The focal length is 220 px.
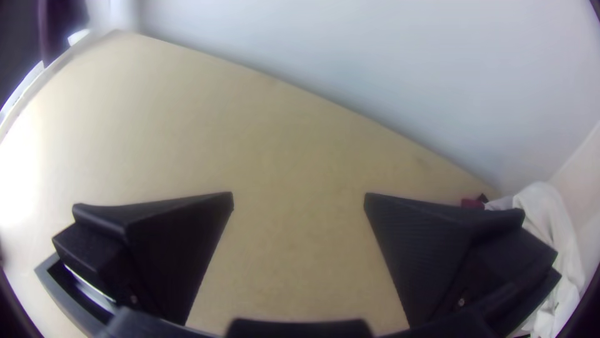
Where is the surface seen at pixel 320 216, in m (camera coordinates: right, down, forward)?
(0.023, 0.085, 0.239)

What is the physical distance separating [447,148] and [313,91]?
1.236 ft

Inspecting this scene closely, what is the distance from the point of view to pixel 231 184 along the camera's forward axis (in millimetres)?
239

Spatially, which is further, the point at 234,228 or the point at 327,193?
the point at 327,193

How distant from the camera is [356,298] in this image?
0.604ft

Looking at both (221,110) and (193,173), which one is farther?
(221,110)

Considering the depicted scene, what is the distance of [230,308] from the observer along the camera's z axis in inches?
6.10

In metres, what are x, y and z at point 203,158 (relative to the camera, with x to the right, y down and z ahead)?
(-0.122, 0.018, 0.250)

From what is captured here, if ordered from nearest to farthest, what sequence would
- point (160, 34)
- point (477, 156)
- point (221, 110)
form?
1. point (221, 110)
2. point (477, 156)
3. point (160, 34)

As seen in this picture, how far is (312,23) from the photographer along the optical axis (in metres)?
0.390

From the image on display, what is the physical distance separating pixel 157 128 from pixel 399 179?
36.6cm

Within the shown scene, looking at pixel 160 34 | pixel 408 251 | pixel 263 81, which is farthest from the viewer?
pixel 160 34

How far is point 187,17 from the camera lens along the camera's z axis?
18.32 inches

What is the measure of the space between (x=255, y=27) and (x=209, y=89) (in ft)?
0.709

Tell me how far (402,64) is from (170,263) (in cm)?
45.4

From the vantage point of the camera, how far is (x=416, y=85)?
1.294 ft

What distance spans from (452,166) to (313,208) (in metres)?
0.305

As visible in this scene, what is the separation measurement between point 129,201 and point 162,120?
0.130 m

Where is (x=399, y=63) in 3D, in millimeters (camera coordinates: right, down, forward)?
(199, -162, 380)

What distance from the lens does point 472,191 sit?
12.52 inches

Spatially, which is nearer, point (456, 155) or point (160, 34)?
point (456, 155)

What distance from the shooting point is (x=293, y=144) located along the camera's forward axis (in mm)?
295

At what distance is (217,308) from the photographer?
0.495 ft
